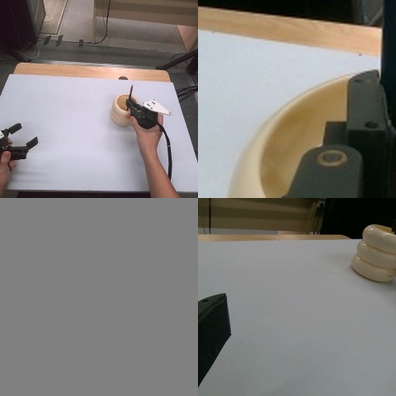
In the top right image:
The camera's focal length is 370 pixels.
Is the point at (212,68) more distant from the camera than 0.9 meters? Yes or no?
no
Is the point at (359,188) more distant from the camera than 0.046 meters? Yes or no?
yes
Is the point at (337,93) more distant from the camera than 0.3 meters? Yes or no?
no
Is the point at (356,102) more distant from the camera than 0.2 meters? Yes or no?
no
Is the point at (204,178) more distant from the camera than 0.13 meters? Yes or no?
yes
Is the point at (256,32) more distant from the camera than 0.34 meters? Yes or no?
yes
